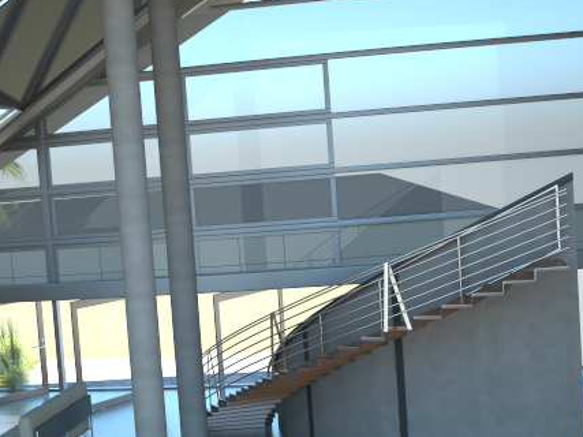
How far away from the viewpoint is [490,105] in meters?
20.2

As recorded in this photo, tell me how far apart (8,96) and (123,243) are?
5022mm

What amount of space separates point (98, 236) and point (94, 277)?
72 centimetres

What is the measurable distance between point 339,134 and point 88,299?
512 cm

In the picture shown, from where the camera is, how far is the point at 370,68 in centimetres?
2013

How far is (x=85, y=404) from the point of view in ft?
59.1

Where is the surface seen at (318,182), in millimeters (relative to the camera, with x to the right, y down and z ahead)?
(438, -593, 20253)

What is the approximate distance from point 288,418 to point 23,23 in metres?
6.79

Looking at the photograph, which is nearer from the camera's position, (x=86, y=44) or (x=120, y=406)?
(x=86, y=44)

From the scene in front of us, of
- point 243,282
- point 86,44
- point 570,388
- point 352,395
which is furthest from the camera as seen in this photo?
point 243,282

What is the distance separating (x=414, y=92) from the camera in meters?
20.1

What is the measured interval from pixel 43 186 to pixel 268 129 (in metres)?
4.07

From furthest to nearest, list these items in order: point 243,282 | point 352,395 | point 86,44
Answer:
point 243,282, point 86,44, point 352,395

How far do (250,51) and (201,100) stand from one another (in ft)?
3.75

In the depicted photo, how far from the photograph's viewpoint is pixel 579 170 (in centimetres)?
2033

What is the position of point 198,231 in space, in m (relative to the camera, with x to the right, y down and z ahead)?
(-1.56, 0.22, 20.39)

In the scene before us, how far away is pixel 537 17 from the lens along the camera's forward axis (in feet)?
66.3

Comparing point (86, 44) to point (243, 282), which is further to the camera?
point (243, 282)

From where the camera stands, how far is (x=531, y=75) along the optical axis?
20.2 m

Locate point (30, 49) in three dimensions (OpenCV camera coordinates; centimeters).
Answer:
(-358, -233, 1652)

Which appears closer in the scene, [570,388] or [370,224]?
[570,388]

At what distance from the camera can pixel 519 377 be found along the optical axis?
15.0 meters

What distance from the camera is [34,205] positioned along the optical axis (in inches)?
826
